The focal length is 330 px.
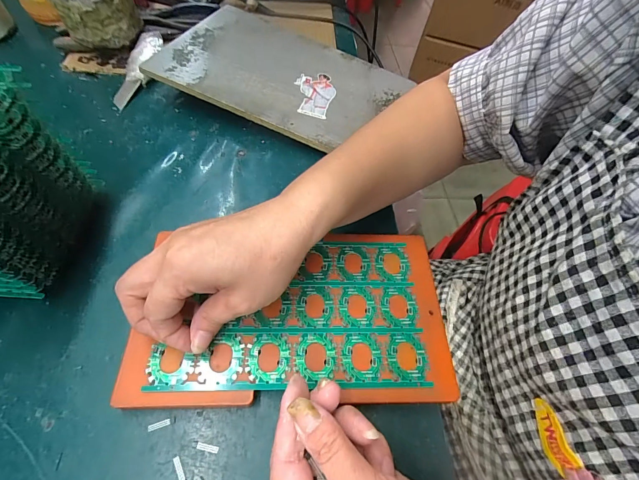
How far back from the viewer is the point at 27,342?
0.812ft

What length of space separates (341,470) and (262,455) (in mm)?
88

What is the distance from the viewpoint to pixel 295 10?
1.754 feet

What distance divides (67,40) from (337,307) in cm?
48.5

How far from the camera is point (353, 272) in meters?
0.281

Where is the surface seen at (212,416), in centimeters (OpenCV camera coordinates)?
(-7.5, 12.4, 23.2)

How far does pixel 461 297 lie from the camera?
0.345 m

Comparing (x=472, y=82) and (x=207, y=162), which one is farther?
(x=207, y=162)

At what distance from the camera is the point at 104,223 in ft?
1.015

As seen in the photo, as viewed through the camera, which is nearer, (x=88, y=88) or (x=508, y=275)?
(x=508, y=275)

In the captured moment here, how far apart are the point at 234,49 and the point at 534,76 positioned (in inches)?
13.89

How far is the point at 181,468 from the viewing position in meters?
0.214

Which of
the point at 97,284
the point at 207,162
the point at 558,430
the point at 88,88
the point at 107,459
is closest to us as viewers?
the point at 558,430

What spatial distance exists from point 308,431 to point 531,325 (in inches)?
5.50

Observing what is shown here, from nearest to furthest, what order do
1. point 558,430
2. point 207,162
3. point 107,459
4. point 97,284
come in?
point 558,430
point 107,459
point 97,284
point 207,162

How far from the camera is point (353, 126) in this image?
1.279 feet

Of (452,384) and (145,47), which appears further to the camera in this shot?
(145,47)

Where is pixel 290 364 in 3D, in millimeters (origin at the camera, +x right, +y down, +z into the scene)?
(-21, 90, 238)

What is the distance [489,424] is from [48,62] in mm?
631

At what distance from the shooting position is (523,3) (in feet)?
4.118

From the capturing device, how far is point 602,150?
188 millimetres

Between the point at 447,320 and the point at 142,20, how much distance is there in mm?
540

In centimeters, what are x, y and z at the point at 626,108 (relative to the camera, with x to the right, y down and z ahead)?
(16.7, -7.1, 17.8)
